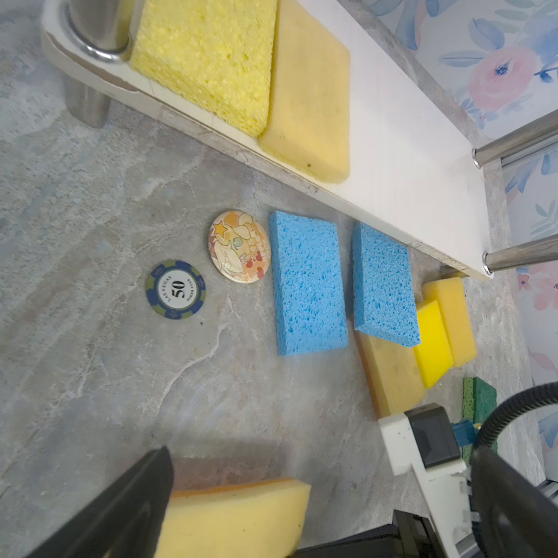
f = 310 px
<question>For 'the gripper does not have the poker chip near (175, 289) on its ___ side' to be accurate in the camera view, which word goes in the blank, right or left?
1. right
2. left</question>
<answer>1</answer>
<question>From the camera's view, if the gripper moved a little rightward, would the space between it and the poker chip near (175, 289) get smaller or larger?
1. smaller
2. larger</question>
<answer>2</answer>
